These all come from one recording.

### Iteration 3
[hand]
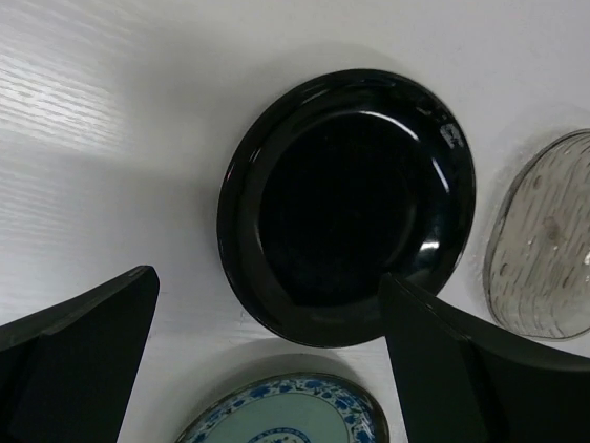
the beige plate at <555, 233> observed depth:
29.5 cm

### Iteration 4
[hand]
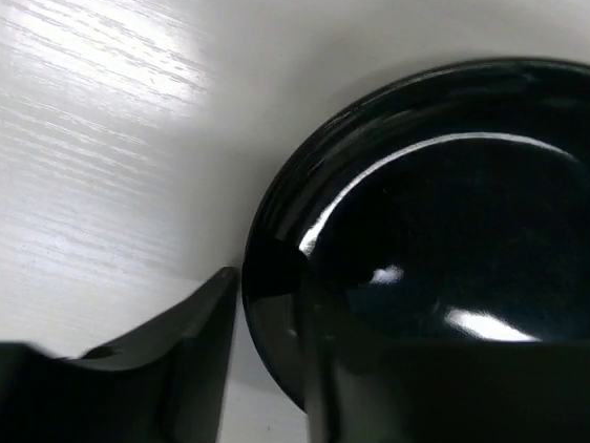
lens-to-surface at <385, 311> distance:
15.5 cm
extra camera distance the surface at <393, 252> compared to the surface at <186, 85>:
2.4 cm

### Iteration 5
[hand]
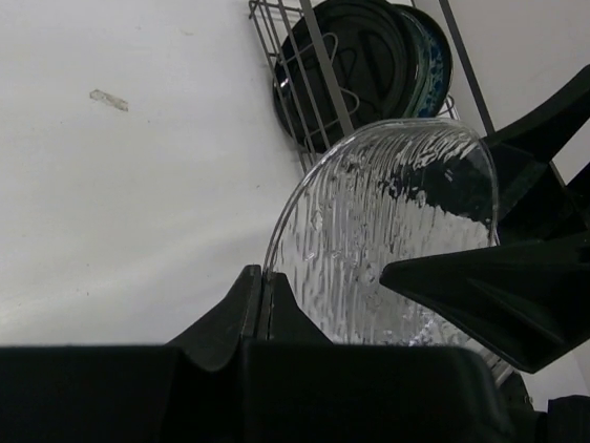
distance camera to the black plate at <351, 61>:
39.9 cm
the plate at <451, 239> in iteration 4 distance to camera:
14.8 cm

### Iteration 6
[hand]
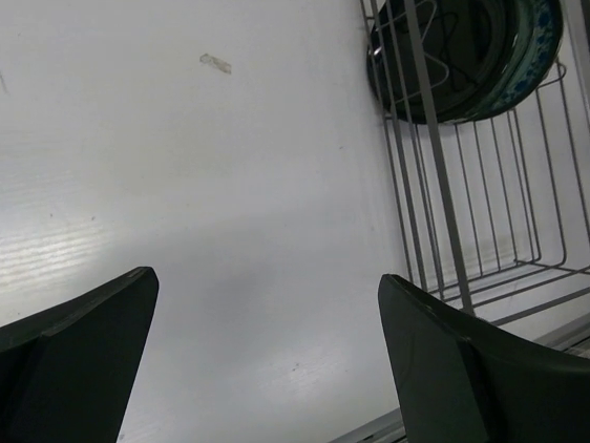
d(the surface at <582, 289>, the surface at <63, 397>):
68.2 cm
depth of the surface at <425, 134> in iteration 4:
13.2 cm
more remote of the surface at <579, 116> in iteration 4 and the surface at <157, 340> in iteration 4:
the surface at <579, 116> in iteration 4
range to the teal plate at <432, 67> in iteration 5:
38.7 cm
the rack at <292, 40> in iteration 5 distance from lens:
37.7 cm
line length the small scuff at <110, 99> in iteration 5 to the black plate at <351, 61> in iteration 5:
22.1 cm
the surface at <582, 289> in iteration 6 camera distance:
58.8 cm
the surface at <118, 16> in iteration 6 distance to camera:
35.3 cm
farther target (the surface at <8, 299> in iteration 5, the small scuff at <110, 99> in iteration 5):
the small scuff at <110, 99> in iteration 5
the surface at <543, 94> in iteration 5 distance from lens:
65.5 cm
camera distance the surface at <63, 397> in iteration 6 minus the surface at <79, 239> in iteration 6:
-23.7 cm
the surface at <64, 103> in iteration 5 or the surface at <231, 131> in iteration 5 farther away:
the surface at <231, 131> in iteration 5
